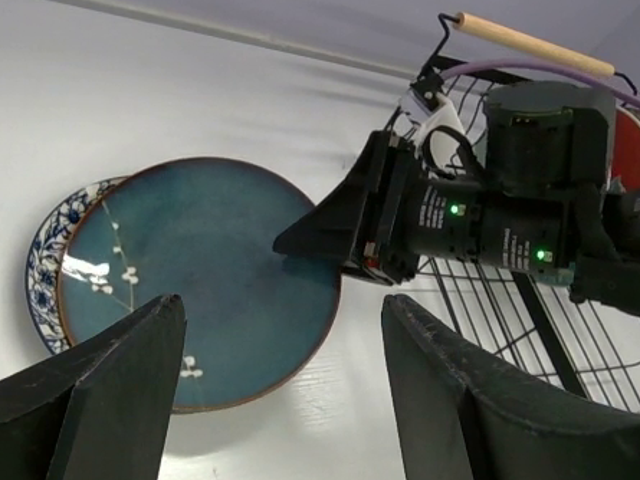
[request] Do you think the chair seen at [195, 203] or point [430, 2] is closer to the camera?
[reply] I can't find the chair in this picture.
[request] Locate the teal plate with one point.
[reply] [199, 278]
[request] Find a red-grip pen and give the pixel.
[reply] I can't see the red-grip pen here.
[request] Measure the straight-line distance from point [0, 220] to point [102, 89]. No need to be exact.
[reply] They're about 19 cm apart.
